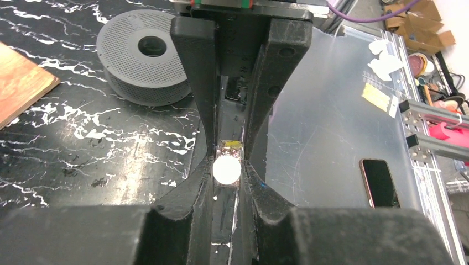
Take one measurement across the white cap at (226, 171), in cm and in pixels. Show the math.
Actual size ≈ 1.6 cm
Edges: (226, 155), (226, 184)
Size in the image = 184 - 155 = 29 px
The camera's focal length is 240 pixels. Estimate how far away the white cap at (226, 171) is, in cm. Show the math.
Depth = focal length * actual size / size in the image = 240 * 1.6 / 29 = 13.2 cm
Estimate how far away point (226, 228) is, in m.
0.424
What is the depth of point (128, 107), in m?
0.472
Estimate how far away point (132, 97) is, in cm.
47.4
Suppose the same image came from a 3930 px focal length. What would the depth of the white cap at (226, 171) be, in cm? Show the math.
Depth = focal length * actual size / size in the image = 3930 * 1.6 / 29 = 216.8 cm
